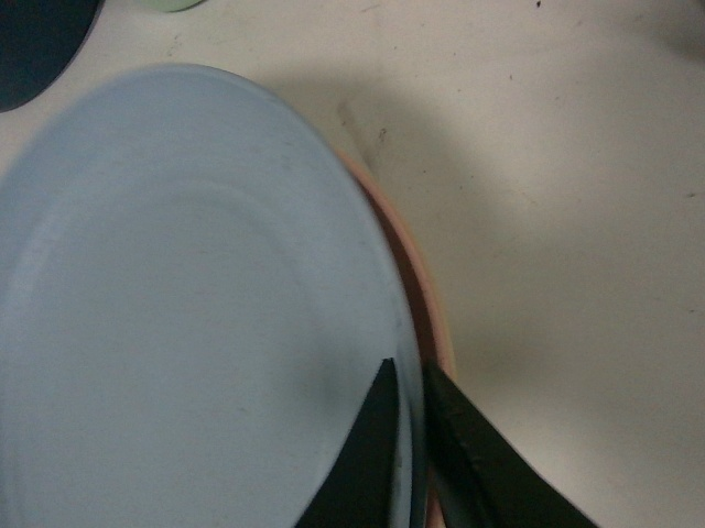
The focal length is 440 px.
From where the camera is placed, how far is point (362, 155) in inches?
7.20

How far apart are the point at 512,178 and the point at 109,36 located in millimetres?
264

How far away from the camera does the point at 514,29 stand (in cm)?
17.1

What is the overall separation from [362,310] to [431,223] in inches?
2.14

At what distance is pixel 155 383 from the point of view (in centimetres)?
15.2

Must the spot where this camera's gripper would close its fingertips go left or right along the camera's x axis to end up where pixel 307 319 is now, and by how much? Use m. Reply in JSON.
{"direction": "left", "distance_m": 0.021}

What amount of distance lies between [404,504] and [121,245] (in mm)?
144

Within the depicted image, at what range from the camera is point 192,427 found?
0.468 feet

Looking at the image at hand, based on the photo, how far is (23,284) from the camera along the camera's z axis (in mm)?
187

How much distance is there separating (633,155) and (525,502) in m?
0.130

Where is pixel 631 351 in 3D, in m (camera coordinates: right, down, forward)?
(0.084, 0.025, 0.131)

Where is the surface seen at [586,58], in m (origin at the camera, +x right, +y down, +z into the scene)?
(0.085, -0.077, 0.158)

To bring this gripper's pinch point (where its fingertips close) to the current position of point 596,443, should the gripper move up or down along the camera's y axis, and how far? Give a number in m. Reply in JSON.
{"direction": "down", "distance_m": 0.030}

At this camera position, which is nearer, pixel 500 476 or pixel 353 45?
pixel 500 476

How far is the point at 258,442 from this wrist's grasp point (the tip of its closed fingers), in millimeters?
57

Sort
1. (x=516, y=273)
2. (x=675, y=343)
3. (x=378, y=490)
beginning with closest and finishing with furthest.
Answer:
(x=378, y=490), (x=675, y=343), (x=516, y=273)

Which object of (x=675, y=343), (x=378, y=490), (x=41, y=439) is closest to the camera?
(x=378, y=490)

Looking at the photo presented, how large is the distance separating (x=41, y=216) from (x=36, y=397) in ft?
0.249

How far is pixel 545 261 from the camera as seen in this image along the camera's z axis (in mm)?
148

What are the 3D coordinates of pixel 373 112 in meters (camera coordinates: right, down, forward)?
(0.009, -0.067, 0.186)

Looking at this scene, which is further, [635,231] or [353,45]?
[353,45]

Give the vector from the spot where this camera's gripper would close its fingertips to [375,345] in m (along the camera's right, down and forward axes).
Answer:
(-0.002, -0.001, 0.025)

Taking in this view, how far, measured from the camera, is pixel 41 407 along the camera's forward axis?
174 millimetres

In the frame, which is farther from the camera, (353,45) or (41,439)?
(353,45)

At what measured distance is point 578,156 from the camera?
5.99 inches

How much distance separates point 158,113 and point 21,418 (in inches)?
5.30

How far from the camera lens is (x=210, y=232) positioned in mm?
154
